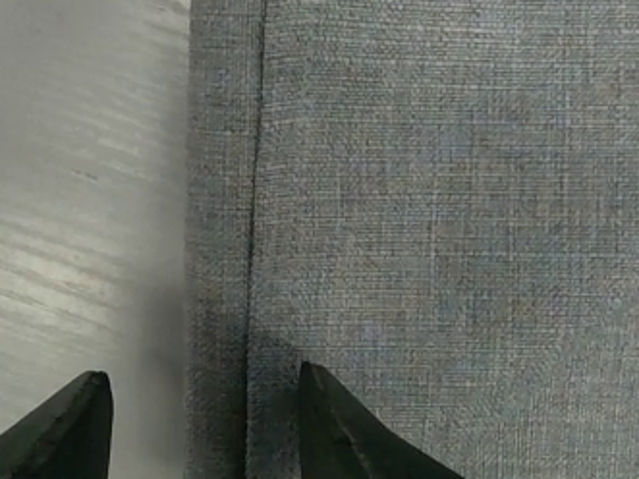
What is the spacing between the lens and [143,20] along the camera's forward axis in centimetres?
15.4

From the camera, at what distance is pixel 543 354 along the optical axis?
17.1 centimetres

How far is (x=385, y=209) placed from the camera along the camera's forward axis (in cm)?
16.0

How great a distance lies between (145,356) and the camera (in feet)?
0.543

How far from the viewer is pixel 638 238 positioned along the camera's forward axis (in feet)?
0.552

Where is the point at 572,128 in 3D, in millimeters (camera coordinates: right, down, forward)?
(51, -22, 162)

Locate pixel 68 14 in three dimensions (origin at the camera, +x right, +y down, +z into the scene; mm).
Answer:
(-51, -45, 152)

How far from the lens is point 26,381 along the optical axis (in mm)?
165

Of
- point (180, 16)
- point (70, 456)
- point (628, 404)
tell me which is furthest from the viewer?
point (628, 404)

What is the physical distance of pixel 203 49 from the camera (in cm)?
15.0

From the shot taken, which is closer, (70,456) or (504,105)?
(70,456)

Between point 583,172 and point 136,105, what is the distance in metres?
0.093

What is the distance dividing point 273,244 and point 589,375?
76 millimetres

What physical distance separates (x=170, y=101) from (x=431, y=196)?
57 mm

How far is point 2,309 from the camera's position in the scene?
0.531 ft

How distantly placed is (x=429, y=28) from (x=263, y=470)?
9.8 centimetres

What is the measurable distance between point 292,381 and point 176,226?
4.1cm

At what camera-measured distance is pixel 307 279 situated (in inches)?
6.31

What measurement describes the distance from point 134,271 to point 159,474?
0.048m

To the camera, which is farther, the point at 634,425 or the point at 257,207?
the point at 634,425

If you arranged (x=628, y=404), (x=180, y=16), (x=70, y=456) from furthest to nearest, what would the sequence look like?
(x=628, y=404) > (x=180, y=16) > (x=70, y=456)

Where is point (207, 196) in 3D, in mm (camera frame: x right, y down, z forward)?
(-23, -9, 153)
